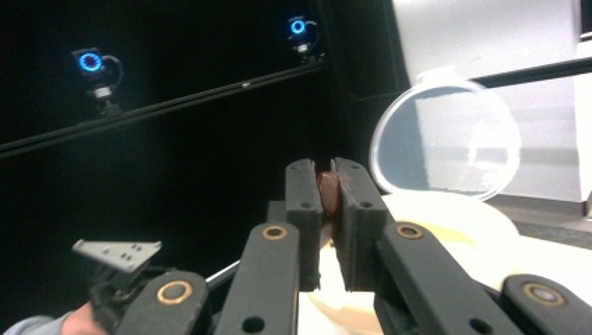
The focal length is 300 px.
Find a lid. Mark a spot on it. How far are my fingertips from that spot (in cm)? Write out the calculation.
Where the fingertips would meet: pixel (319, 184), depth ≈ 11.2 cm
Lid: pixel (444, 147), depth ≈ 31.9 cm
Ahead = object depth − fingertip depth = 31.9 − 11.2 = 20.7 cm
Right of the fingertips ≈ 14.9 cm
Down from the fingertips ≈ -2.7 cm
Total distance = √(ahead² + right² + down²) = √(20.7² + 14.9² + (-2.7)²) = 25.6 cm
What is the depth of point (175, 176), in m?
1.194
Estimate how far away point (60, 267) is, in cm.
101.7
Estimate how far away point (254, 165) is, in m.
1.385
